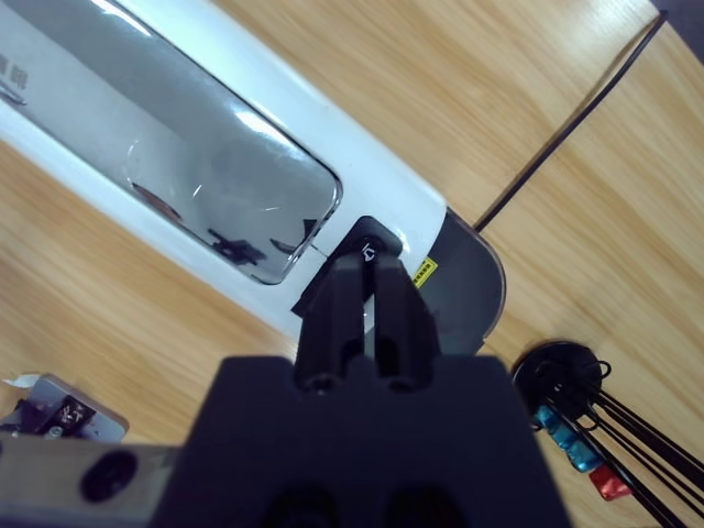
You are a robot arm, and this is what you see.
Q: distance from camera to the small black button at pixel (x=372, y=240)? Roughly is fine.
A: 5 in
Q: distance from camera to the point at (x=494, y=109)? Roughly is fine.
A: 13 in
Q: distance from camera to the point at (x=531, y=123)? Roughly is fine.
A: 13 in
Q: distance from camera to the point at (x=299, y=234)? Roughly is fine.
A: 5 in
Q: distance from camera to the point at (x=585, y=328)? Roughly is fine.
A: 15 in
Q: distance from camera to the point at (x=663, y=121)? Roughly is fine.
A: 13 in
